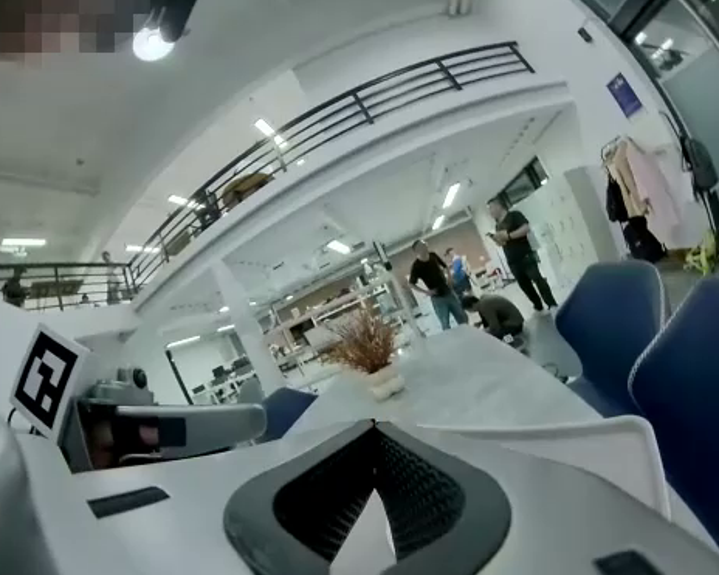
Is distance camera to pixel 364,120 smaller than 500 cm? yes
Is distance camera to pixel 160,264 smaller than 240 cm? no
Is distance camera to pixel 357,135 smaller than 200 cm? no
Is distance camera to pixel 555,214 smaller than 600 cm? yes
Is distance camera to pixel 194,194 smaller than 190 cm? no
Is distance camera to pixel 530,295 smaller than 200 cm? no
